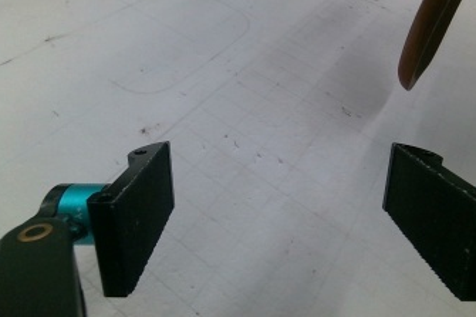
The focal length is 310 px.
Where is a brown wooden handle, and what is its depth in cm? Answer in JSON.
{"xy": [442, 4], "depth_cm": 17.0}
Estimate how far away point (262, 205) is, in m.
0.18
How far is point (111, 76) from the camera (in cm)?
22.1
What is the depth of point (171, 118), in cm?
20.6
